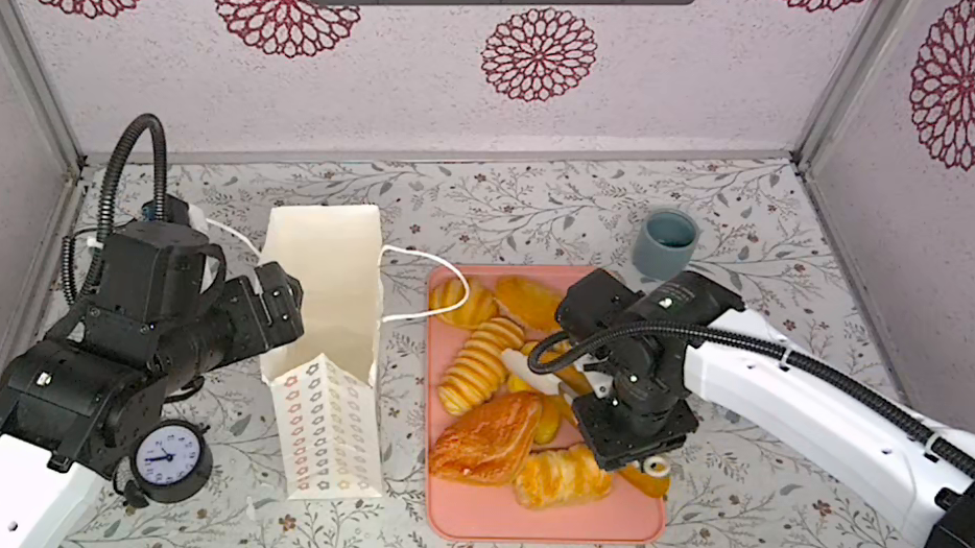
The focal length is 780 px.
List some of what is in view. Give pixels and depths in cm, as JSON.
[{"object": "glazed brown fake pastry", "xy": [489, 443], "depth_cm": 85.6}, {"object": "white paper gift bag", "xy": [324, 375], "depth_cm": 72.4}, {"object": "small black alarm clock", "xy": [170, 460], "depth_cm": 89.3}, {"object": "oval golden fake bread", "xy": [515, 292], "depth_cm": 102.1}, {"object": "round scored fake bun", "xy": [473, 303], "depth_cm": 101.4}, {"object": "grey-blue cup", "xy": [663, 249], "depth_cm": 104.8}]
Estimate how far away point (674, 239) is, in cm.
108.5
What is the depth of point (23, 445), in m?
0.446
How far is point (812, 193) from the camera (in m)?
1.266
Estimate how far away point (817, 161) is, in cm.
126.3
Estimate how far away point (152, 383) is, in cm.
49.2
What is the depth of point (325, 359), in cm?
70.7
